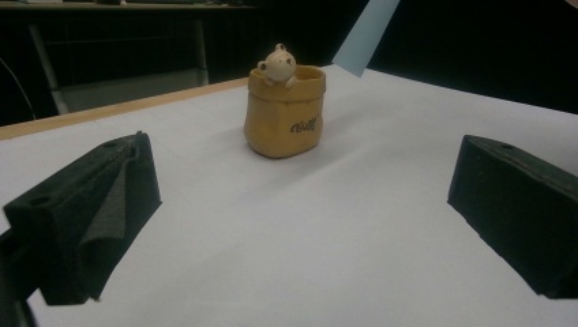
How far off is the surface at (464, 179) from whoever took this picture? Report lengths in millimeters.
Approx. 81 millimeters.
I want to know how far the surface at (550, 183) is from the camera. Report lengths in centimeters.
Approx. 6.3 centimeters.
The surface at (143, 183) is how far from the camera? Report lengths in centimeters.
Approx. 8.1 centimeters.
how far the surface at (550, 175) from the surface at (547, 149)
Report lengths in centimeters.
Approx. 56.0 centimeters.
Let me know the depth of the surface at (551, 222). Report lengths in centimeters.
Approx. 6.2 centimeters.
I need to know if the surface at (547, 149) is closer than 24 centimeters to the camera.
No.
